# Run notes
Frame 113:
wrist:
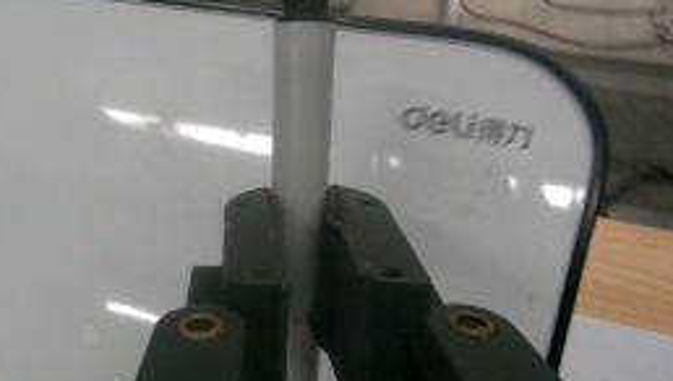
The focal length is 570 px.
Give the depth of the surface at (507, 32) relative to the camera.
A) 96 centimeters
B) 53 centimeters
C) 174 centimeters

C

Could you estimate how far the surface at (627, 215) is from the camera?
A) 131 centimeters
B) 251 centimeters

A

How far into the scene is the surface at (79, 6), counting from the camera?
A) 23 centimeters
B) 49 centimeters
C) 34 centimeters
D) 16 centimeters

D

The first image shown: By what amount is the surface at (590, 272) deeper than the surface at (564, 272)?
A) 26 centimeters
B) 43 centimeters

A

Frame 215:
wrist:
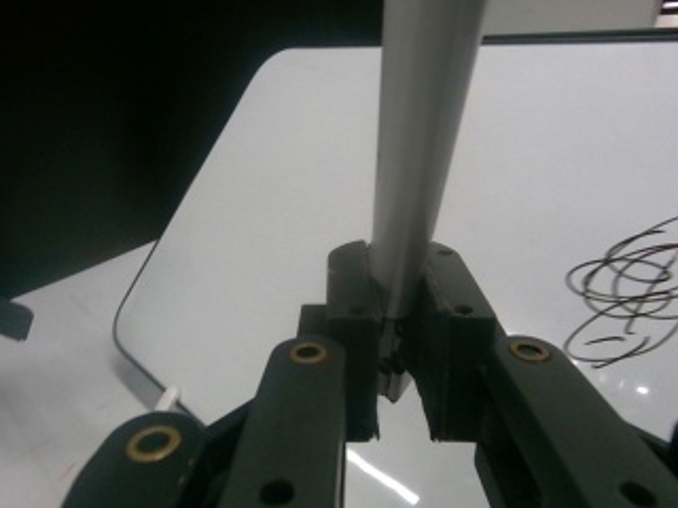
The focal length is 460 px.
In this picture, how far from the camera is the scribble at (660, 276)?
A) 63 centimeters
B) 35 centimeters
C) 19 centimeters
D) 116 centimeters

C

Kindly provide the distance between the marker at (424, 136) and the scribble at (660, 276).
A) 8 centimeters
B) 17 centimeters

B

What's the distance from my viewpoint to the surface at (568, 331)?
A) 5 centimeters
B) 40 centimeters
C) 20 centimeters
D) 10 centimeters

C

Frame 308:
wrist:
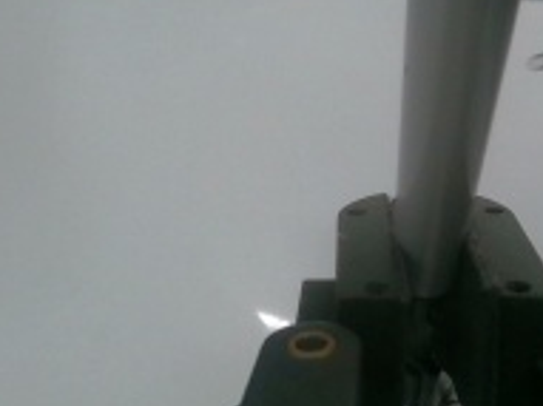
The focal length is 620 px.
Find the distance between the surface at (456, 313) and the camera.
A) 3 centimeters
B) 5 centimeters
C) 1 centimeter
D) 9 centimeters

D

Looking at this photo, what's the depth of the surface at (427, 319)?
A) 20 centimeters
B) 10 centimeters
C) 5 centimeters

B

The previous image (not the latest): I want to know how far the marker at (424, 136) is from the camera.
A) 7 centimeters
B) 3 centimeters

A

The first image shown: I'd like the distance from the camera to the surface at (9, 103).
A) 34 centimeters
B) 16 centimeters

B

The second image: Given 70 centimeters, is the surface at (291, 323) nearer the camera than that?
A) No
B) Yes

B

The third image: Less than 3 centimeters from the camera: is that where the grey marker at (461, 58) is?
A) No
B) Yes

A

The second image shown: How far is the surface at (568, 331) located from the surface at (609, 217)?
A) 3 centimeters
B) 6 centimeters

B

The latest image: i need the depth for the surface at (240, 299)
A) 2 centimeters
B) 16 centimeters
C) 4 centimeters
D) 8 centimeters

B

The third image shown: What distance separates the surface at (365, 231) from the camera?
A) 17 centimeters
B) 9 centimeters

B

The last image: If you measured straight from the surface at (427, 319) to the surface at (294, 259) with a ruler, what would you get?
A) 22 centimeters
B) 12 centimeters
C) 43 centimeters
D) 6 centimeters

D

